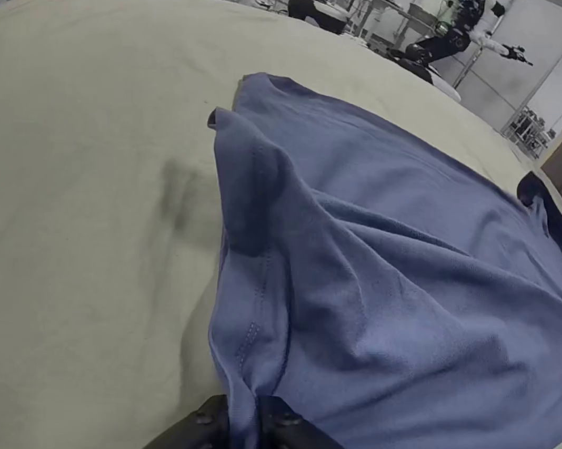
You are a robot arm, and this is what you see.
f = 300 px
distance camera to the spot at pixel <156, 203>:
5.3 inches.
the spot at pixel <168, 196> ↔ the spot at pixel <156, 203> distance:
0.3 inches.
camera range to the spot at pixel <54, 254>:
3.9 inches.
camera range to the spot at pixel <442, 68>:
122.9 inches.
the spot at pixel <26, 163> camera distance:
4.8 inches.
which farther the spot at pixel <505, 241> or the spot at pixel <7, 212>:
The spot at pixel <505, 241>.
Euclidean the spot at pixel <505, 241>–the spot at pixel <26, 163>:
16.3 inches.
